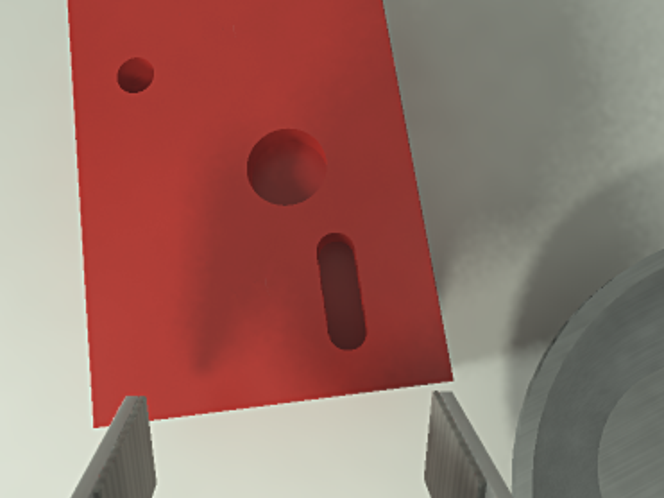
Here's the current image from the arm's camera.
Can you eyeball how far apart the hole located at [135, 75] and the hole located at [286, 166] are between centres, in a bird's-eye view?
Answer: 60 millimeters
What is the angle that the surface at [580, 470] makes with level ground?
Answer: 31°
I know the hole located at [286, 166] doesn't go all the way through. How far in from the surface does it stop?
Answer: 9 millimeters
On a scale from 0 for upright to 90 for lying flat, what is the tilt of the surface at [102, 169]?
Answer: 90°
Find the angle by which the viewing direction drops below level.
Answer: 78°
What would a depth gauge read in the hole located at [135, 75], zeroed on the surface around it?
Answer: 10 millimeters
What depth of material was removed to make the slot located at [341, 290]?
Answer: 12 millimeters
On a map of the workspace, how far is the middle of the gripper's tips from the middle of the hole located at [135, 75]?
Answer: 122 millimeters
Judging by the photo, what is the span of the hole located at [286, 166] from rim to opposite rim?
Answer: 25 millimeters
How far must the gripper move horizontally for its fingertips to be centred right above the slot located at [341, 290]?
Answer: 39 millimeters
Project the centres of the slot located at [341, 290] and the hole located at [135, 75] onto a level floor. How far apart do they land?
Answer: 98 millimeters
